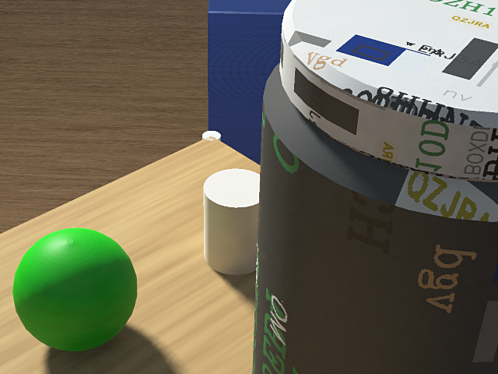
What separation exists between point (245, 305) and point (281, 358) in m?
0.09

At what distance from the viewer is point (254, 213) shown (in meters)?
0.30

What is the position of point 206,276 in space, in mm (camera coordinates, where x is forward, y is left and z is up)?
(314, 16, -33)

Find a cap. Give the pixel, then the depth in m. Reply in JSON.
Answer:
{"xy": [231, 220], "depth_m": 0.300}

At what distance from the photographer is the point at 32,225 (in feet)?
1.10

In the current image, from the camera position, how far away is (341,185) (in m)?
0.17

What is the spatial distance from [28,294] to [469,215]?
15.2cm

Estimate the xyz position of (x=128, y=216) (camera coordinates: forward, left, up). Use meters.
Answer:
(0.342, 0.049, -0.012)

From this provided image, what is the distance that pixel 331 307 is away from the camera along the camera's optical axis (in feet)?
0.60

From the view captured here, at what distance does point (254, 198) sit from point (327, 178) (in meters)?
0.13

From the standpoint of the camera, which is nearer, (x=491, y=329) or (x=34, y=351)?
(x=491, y=329)

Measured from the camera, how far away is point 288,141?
0.18 meters

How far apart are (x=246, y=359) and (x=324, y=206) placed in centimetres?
12.3

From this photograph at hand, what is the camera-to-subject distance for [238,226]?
0.30 meters

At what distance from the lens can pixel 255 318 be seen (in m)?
0.23

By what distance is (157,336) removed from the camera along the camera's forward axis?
289mm

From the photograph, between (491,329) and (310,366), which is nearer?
(491,329)

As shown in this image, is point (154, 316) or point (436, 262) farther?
point (154, 316)
